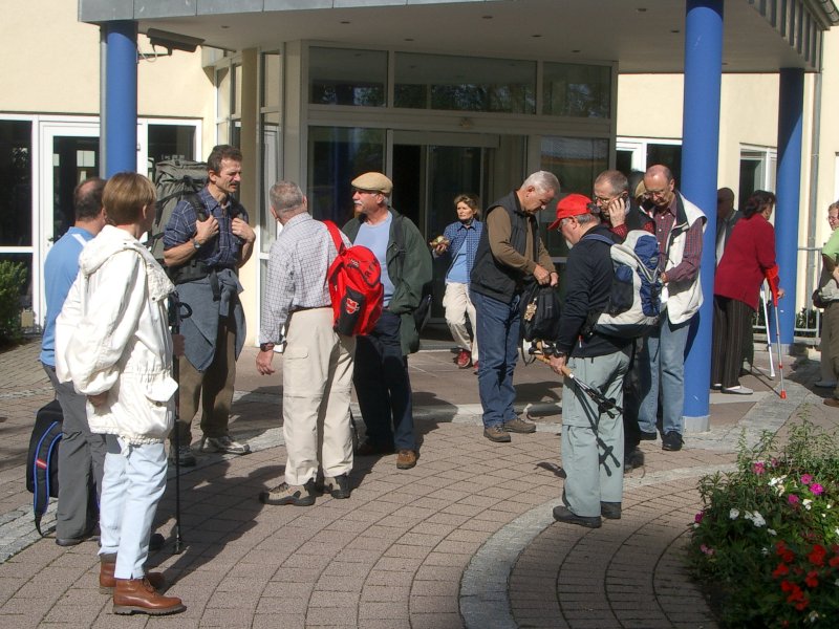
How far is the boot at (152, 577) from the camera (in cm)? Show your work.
Opposite edges: (98, 580), (165, 580)
Physical span ≈ 26.7 cm
Span in pixels = 165 − 98 = 67 px
Focal length ≈ 1190 px
Depth = focal length × physical span / span in pixels = 1190 × 26.7 / 67 = 474.2 cm
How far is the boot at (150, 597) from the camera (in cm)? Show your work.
Opposite edges: (112, 608), (185, 608)
Physical span ≈ 27.8 cm
Span in pixels = 185 − 112 = 73 px
Depth = focal length × physical span / span in pixels = 1190 × 27.8 / 73 = 453.2 cm
